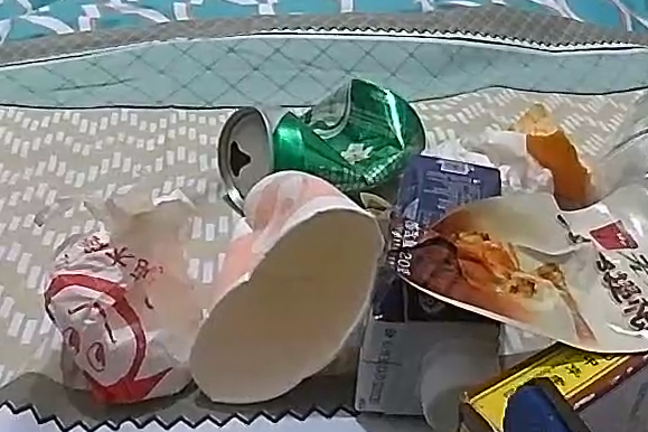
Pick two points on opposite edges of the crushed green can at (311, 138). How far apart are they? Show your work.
Real size ≈ 11.0 cm
Opposite edges: (219, 141), (424, 135)
Size in pixels = sqrt((424 - 219)^2 + (141 - 135)^2) = 205 px
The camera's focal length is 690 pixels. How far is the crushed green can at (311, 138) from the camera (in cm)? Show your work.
Depth = focal length * real size / size in pixels = 690 * 11.0 / 205 = 37.0 cm
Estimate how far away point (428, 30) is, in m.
0.561
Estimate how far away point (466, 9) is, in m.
0.583
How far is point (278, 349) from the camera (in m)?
0.240
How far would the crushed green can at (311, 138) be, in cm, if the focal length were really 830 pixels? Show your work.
Depth = focal length * real size / size in pixels = 830 * 11.0 / 205 = 44.5 cm
